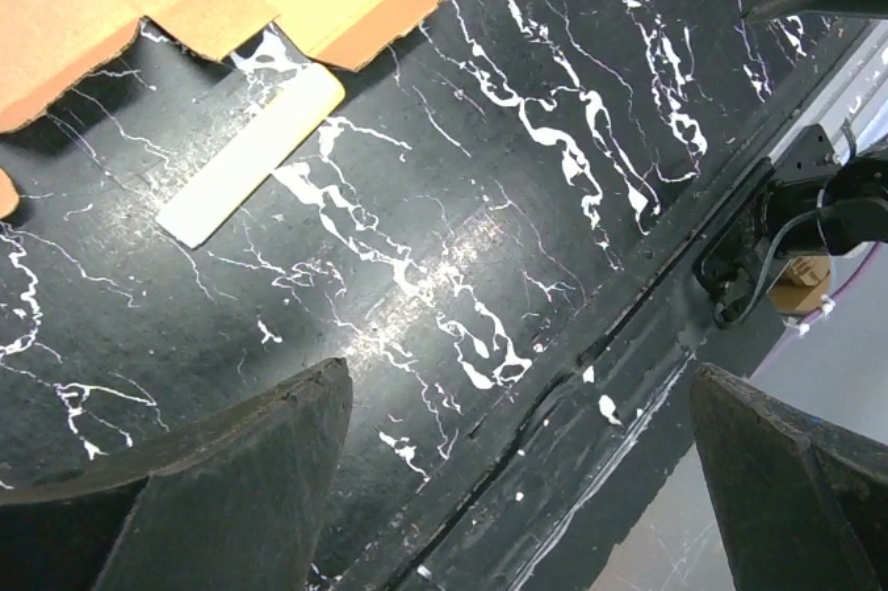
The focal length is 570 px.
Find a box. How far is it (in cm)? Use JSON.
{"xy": [59, 29], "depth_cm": 25.8}
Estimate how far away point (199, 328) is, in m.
0.29
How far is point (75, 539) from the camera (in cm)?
5.8
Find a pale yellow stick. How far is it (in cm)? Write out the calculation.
Position in the image: (233, 174)
Edge pixels: (174, 234), (332, 74)
Size in pixels = √((332 − 174)² + (234 − 74)²) = 225 px
True size ≈ 11.7 cm
Distance from the camera = focal length × true size / size in pixels = 570 × 11.7 / 225 = 29.6 cm
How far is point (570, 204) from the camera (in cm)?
39.7
